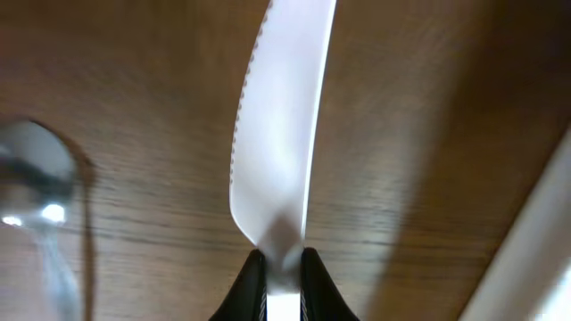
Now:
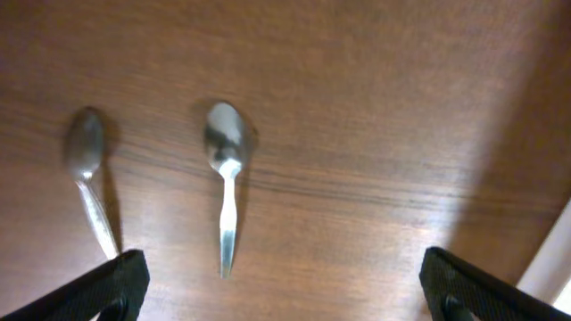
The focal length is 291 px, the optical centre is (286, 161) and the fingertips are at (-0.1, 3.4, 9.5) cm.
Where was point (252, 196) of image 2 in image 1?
[102, 248]
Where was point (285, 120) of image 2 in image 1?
[130, 148]
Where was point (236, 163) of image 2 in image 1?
[62, 207]
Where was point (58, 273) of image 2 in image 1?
out of view
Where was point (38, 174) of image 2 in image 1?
out of view
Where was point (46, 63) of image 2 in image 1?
out of view
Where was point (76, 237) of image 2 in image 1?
out of view
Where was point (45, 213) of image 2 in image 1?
out of view
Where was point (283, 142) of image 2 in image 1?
[132, 176]
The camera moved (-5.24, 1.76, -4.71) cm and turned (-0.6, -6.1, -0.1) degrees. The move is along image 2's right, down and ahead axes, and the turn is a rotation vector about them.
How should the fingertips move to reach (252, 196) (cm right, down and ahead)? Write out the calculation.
In image 1: (102, 248)
Lens distortion: small
Without the rotation = (102, 248) rotated by (0.6, 6.1, 0.1) degrees = (143, 239)
Parallax in x = 143 - 252 = -109 px
Pixels from centre = 143 - 286 = -143 px
Depth = (focal length * move right - pixels from centre * move ahead) / parallax = (291 * (-5.24) - (-143) * (-4.71)) / (-109) = (-1524.84 - 673.53) / (-109) = -2198.37 / (-109) = 20.2 cm
Right of the camera = (x - centre x) * depth / focal length = (252 - 286) * 20.2 / 291 = -2.4 cm
Down from the camera = (y - centre y) * depth / focal length = (196 - 161) * 20.2 / 291 = 2.4 cm
From the fingertips = (right, down, depth) - fingertips = (-2.4, 2.4, 20.2) - (-0.1, 3.4, 9.5) = (-2.3, -1.0, 10.7) cm
Would closing now pinch that exact spot? no
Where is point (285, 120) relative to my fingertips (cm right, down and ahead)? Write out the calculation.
In image 1: (130, 148)
Lens distortion: small
Without the rotation = (130, 148) rotated by (0.6, 6.1, 0.1) degrees = (168, 145)
Parallax in x = 168 - 285 = -117 px
Pixels from centre = 168 - 286 = -118 px
Depth = (focal length * move right - pixels from centre * move ahead) / parallax = (291 * (-5.24) - (-118) * (-4.71)) / (-117) = (-1524.84 - 555.78) / (-117) = -2080.62 / (-117) = 17.8 cm
Right of the camera = (x - centre x) * depth / focal length = (285 - 286) * 17.8 / 291 = -0.1 cm
Down from the camera = (y - centre y) * depth / focal length = (120 - 161) * 17.8 / 291 = -2.5 cm
From the fingertips = (right, down, depth) - fingertips = (-0.1, -2.5, 17.8) - (-0.1, 3.4, 9.5) = (0.0, -5.9, 8.3) cm
Would closing now pinch that exact spot? no
